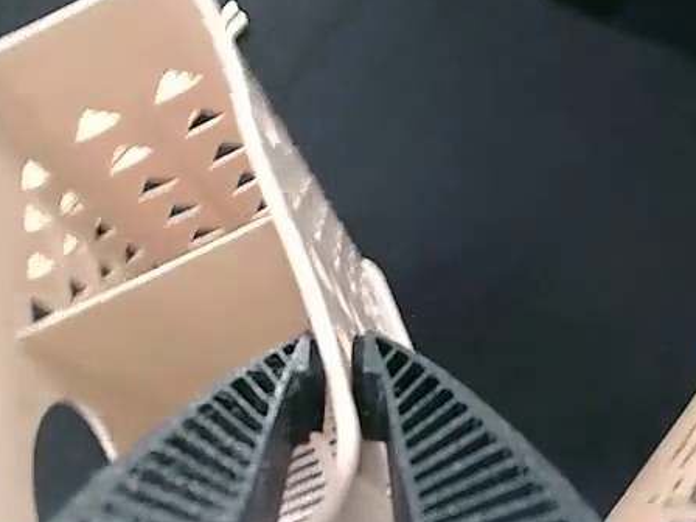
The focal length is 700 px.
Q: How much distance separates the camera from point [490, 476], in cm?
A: 9.1 cm
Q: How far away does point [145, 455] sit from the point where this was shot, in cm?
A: 9.5 cm
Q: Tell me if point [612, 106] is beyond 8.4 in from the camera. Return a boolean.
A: true
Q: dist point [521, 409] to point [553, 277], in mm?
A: 59 mm
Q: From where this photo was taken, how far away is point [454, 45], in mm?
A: 354 mm
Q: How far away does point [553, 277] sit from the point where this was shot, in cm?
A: 30.4 cm
